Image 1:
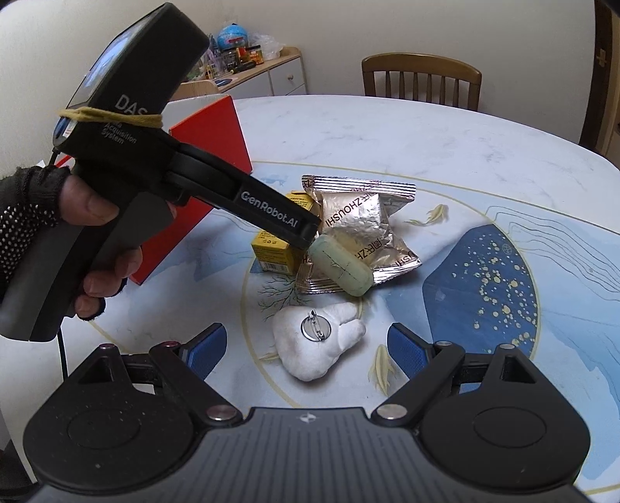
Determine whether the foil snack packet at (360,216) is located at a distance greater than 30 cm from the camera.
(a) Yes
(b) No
b
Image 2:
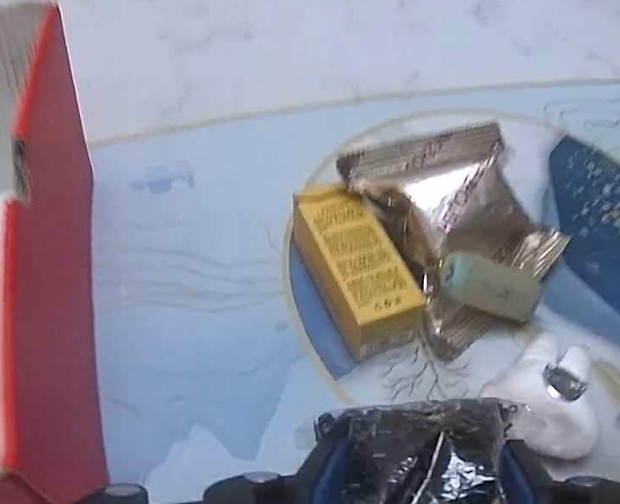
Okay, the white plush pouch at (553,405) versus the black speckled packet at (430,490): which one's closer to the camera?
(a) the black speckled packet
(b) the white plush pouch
a
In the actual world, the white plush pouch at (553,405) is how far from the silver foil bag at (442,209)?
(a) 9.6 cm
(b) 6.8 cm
a
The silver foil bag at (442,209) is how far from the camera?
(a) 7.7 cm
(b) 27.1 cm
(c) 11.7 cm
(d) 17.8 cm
b
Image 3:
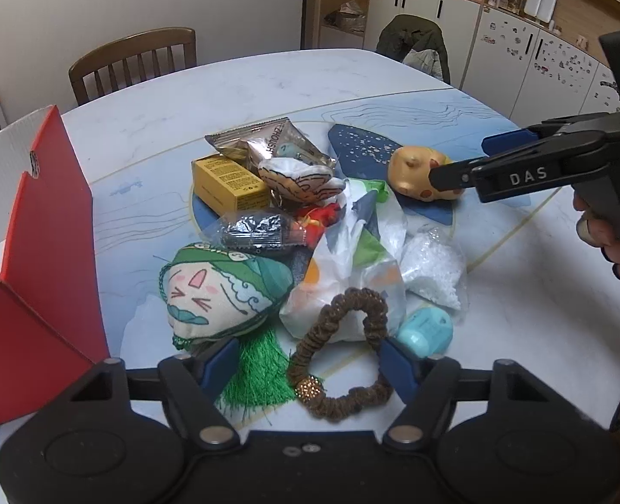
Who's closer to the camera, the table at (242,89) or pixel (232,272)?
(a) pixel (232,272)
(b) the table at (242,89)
a
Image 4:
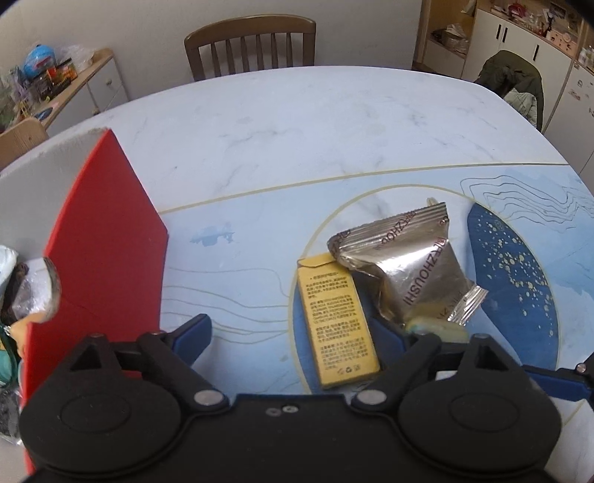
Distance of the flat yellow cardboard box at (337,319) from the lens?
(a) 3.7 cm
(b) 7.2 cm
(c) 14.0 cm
c
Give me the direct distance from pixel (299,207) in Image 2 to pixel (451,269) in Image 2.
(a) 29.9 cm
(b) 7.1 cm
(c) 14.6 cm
b
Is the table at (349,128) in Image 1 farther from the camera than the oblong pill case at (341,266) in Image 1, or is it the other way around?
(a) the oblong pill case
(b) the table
b
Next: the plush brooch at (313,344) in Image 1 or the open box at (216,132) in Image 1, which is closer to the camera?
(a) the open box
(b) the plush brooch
b
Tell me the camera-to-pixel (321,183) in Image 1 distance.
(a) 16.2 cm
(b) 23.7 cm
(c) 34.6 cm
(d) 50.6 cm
b
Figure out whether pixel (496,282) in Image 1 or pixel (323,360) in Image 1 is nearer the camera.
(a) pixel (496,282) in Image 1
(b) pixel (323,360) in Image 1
b
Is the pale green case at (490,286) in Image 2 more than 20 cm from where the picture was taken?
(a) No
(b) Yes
b
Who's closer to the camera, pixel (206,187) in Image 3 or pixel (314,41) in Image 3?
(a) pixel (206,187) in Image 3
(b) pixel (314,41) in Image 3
a
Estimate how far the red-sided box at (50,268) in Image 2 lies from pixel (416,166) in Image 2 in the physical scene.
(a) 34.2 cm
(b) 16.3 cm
b
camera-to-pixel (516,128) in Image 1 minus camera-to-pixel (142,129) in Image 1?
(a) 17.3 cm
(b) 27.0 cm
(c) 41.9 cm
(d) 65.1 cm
b
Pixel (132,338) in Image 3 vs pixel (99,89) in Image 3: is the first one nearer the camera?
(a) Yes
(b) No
a
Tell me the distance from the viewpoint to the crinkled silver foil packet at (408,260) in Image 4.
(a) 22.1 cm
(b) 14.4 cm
b
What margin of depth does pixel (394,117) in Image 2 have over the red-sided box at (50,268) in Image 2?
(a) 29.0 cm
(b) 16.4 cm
b
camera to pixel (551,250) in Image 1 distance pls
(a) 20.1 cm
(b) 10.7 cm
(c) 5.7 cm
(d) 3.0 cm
a
